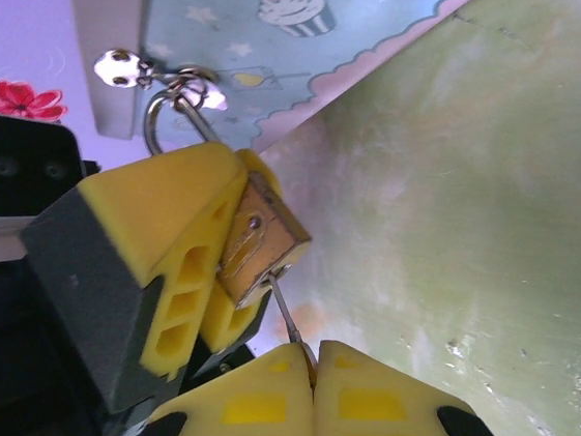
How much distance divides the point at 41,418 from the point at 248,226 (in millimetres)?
80

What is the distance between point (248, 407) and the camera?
7.4 cm

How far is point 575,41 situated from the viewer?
83mm

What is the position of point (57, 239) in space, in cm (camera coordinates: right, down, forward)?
(-6.2, 0.6, 10.9)

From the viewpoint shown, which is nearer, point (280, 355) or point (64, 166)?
point (280, 355)

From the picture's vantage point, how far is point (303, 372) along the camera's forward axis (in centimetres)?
7.7

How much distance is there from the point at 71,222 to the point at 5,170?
0.07m

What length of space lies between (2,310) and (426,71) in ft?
0.48

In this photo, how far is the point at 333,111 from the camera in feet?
0.60

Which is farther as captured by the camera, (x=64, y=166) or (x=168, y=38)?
(x=64, y=166)

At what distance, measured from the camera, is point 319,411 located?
64mm

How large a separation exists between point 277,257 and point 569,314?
69 mm

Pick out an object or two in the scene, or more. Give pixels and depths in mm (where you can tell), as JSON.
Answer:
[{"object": "thin dark key", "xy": [286, 315]}, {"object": "small brass padlock", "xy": [262, 239], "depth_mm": 104}]

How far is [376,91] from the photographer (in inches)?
5.96

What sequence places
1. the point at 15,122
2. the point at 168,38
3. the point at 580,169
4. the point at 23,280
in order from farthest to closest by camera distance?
the point at 15,122 → the point at 23,280 → the point at 168,38 → the point at 580,169

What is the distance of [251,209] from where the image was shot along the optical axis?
105mm

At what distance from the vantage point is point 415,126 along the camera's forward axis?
0.13 m

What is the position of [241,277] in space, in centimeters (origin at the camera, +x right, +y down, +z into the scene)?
(-1.3, 1.5, 10.7)
